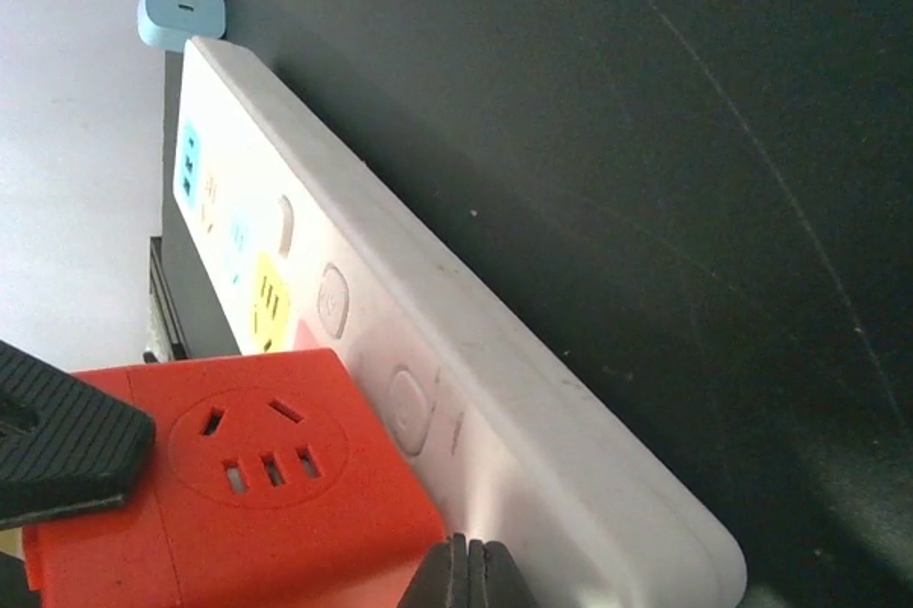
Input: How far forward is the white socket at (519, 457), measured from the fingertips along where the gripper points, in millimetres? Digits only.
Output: 7
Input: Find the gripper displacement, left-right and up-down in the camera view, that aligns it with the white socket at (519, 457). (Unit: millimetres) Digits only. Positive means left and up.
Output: [-8, 18]
